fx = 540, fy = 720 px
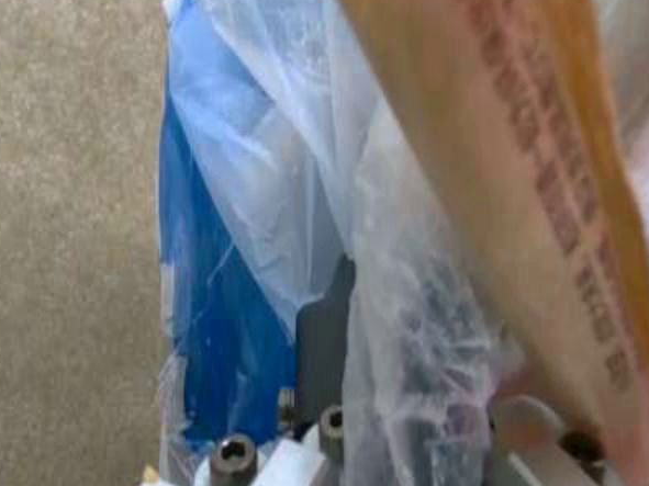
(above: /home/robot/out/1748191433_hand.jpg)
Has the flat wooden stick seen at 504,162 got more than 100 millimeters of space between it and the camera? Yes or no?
No.
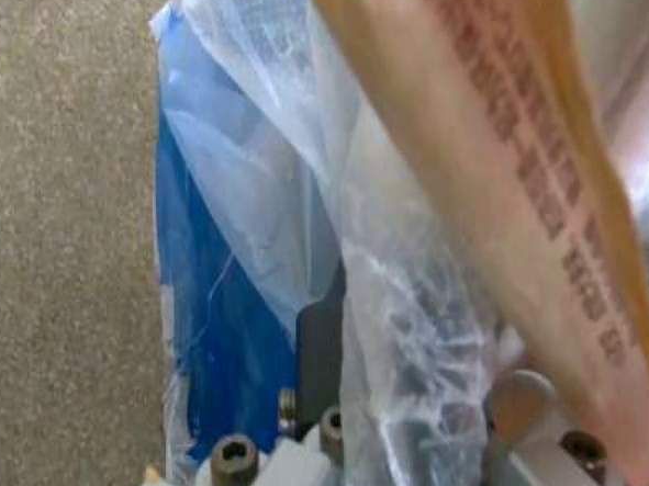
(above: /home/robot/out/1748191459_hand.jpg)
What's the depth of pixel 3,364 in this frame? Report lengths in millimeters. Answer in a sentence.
It's roughly 257 millimeters from the lens.
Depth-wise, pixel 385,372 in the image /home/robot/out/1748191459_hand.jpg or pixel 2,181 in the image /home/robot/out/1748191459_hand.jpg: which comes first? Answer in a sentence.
It looks like pixel 385,372 in the image /home/robot/out/1748191459_hand.jpg is nearer.
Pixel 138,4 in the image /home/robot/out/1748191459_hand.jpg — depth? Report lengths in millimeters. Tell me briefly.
Looks like 303 millimeters.
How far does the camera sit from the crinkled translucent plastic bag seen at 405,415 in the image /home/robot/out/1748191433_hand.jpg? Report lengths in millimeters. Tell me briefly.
Looks like 89 millimeters.
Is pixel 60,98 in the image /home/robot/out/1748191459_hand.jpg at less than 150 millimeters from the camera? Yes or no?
No.
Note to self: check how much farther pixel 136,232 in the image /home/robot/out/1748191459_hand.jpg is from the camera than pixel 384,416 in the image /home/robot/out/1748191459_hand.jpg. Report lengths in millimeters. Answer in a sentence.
Pixel 136,232 in the image /home/robot/out/1748191459_hand.jpg is farther by 204 millimeters.
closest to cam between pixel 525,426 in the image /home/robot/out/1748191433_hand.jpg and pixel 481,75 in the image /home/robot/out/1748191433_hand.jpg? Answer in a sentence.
Pixel 481,75 in the image /home/robot/out/1748191433_hand.jpg is closest.
